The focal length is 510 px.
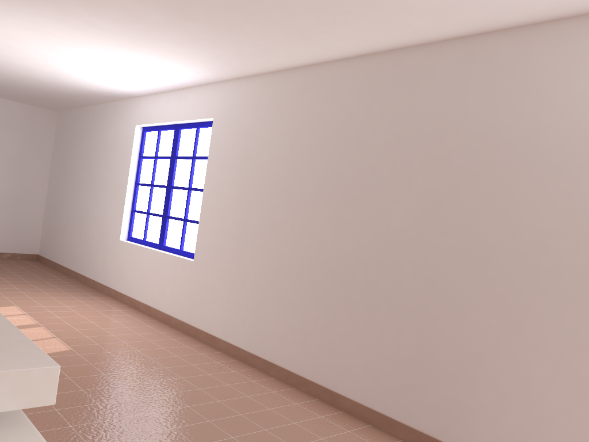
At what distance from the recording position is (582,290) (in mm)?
2503

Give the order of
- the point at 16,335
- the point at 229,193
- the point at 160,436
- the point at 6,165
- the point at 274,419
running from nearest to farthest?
the point at 16,335 → the point at 160,436 → the point at 274,419 → the point at 229,193 → the point at 6,165

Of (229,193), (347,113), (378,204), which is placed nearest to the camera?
(378,204)

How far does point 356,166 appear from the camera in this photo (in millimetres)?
3638

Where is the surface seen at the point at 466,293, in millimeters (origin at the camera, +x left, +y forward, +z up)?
(-990, 2941, -416)

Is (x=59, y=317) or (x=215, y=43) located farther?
(x=59, y=317)

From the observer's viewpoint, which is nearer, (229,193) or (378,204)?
(378,204)

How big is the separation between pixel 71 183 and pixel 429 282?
6.30m

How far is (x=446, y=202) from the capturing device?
3.09 m

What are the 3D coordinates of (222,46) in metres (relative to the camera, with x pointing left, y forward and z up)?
(0.55, 3.94, 1.34)

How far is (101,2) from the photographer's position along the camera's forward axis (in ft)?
11.0

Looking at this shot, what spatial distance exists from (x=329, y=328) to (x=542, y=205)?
168 centimetres

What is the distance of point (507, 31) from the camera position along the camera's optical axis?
9.58ft

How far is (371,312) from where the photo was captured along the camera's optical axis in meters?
3.42

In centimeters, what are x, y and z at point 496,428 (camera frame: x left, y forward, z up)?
(-108, 274, -111)

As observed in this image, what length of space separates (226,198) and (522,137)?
273cm

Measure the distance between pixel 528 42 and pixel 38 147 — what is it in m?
7.79

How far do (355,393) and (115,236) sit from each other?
411 centimetres

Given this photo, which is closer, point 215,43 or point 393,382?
point 393,382

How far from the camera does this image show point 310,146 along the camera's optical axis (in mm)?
4007

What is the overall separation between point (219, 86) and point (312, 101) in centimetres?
138

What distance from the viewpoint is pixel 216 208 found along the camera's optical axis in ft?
15.9

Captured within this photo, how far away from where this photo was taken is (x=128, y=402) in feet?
10.3
